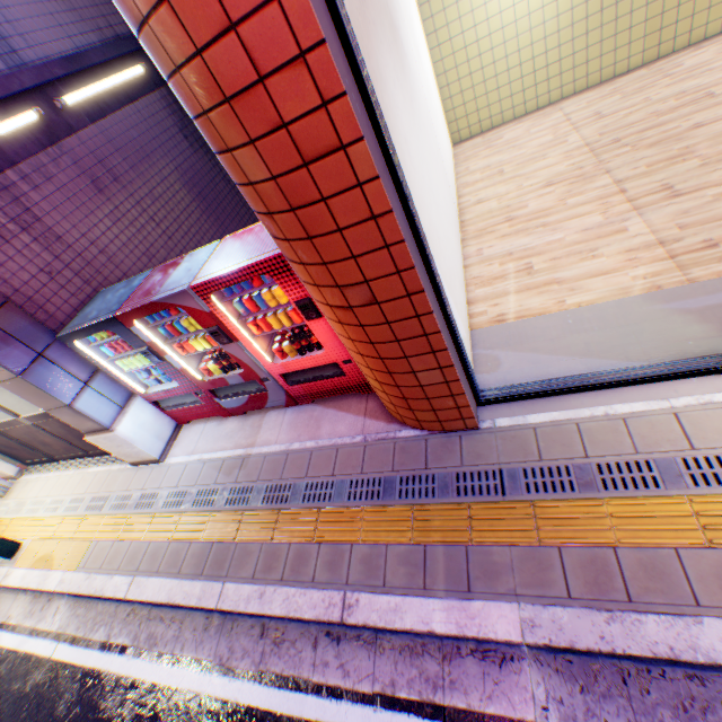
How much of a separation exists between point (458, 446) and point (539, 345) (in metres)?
1.43

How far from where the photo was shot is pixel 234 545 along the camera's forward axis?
12.7 ft

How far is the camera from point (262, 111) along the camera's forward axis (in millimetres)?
1727

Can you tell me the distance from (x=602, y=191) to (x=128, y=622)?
26.6ft

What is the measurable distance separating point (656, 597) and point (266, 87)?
11.9 feet

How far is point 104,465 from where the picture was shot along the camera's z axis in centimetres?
595

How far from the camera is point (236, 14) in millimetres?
1468

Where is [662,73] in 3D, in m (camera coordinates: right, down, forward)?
(5.45, -5.19, 6.52)

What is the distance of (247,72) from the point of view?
162 cm

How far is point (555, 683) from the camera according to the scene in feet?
7.75

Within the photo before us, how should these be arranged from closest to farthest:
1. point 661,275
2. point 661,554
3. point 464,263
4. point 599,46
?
point 661,554 → point 661,275 → point 464,263 → point 599,46

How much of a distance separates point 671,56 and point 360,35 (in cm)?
837

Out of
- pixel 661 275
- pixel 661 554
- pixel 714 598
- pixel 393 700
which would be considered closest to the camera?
pixel 714 598

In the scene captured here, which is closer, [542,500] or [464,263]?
[542,500]

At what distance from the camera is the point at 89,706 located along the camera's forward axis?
11.9 ft

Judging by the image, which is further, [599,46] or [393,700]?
[599,46]

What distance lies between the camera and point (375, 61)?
7.85ft

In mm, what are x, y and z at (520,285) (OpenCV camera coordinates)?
(2026, -952, 4582)

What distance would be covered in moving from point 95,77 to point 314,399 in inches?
244

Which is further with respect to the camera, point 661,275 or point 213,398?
point 213,398

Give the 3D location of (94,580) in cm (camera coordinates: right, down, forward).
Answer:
(-325, 267, 439)

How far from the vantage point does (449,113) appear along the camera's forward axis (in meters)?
7.91

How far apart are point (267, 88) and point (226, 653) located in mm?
4417
